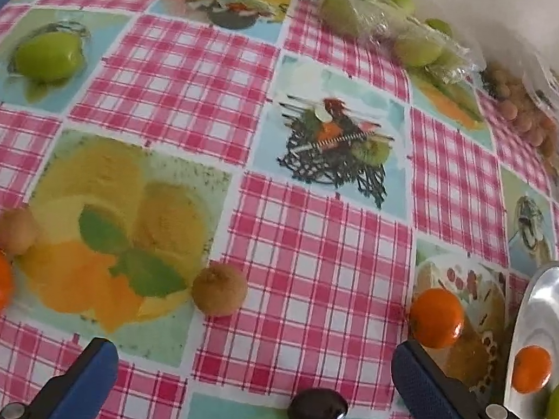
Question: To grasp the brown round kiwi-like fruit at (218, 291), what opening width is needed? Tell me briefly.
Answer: roughly 3 cm

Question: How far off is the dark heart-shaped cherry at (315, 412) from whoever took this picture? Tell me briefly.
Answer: Roughly 15 cm from the viewpoint.

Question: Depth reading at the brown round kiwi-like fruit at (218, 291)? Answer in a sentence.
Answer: The camera is 15 cm from the brown round kiwi-like fruit at (218, 291).

